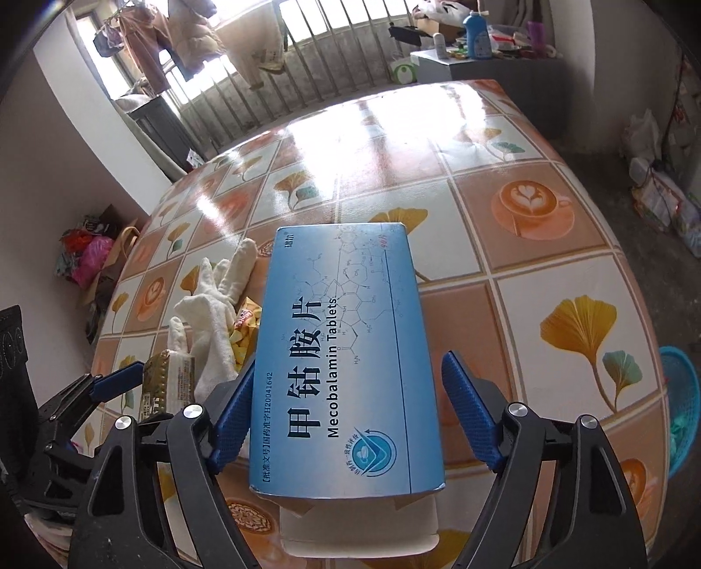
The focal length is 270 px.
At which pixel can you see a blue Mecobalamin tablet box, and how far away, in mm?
[346, 350], 100 mm

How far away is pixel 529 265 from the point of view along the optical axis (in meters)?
0.139

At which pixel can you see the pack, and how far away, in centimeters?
[167, 381], 13.3 centimeters

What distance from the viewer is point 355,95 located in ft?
5.486

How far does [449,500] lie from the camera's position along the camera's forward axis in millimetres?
90

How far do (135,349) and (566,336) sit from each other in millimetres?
378

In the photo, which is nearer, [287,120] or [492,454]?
[492,454]

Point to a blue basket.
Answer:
(681,412)

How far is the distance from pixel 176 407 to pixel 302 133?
37.3 cm

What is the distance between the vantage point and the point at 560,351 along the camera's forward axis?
0.355ft

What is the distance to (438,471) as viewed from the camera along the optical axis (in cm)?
7.2

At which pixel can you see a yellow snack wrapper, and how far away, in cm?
[241, 337], 14.3 cm

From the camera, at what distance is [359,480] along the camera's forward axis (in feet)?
0.235

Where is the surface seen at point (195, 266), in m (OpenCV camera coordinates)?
(-0.175, -0.023, 0.249)

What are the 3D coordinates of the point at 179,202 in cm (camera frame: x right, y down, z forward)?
(-31.9, -15.2, 38.3)

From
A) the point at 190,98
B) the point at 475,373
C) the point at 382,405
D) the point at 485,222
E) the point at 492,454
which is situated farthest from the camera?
the point at 190,98

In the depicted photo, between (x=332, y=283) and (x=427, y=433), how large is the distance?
0.073 m

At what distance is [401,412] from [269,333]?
0.061 m

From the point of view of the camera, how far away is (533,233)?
14.8 centimetres

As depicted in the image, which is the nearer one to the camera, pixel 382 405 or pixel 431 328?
pixel 382 405

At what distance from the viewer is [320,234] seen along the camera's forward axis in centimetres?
13.7
